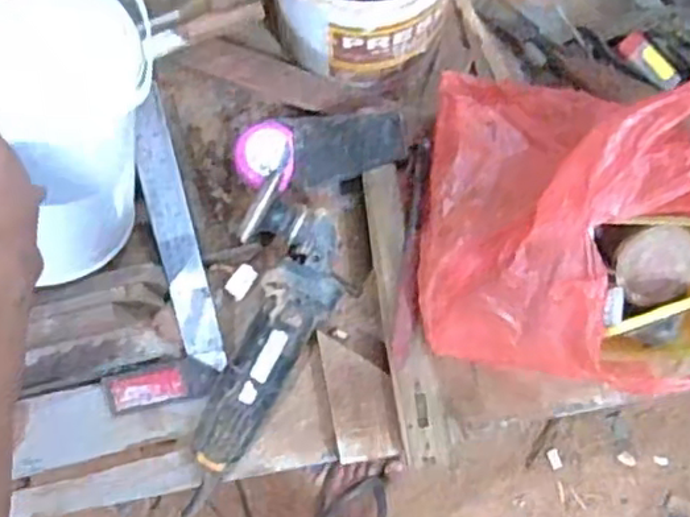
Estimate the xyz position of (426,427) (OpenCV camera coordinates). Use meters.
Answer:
(0.077, 0.160, 0.727)

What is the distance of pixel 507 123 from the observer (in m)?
0.710

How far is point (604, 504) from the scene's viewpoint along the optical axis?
4.377 feet

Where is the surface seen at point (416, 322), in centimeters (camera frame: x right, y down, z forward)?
(6.6, 6.0, 72.4)

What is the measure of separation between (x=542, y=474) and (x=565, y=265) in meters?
0.812

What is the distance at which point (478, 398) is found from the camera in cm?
77.8

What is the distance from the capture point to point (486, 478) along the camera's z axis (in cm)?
131.6

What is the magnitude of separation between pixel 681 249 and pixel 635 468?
0.758 metres

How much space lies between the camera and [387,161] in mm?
779

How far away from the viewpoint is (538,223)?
624mm

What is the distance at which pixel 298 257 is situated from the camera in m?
0.740

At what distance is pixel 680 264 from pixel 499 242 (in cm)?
18.5

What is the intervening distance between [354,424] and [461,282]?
18.6 centimetres

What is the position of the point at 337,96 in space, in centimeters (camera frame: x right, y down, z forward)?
(-0.8, -16.6, 82.8)

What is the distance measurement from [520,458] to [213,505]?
522 mm

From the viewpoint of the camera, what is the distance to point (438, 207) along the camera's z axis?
0.693 metres

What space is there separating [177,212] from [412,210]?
0.225 meters

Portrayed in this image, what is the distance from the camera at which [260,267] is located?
80.2 centimetres
